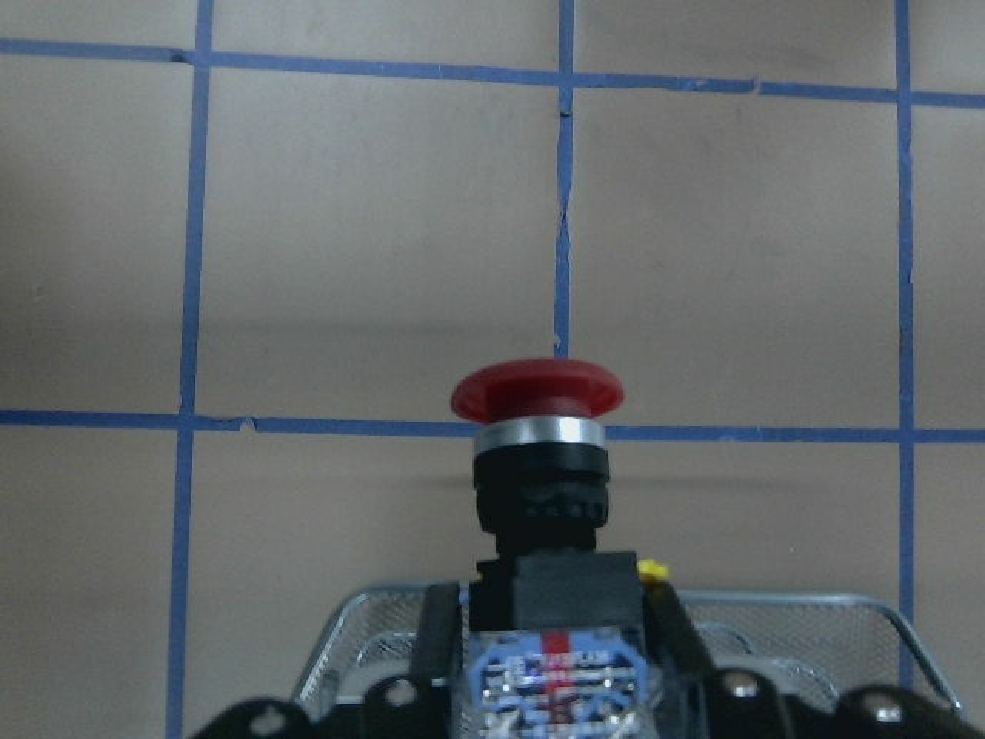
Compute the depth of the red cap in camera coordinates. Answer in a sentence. The z-distance from the camera to the red cap is 16.7 centimetres.
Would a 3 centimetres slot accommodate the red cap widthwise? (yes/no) yes
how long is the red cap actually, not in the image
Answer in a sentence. The overall length of the red cap works out to 4.2 centimetres.
